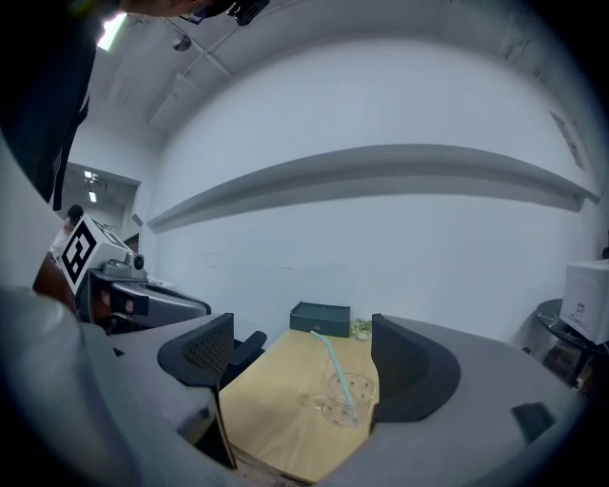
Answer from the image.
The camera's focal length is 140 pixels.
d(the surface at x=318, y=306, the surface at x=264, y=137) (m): 0.913
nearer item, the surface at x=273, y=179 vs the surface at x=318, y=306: surface at x=318, y=306
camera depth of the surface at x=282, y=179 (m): 0.753
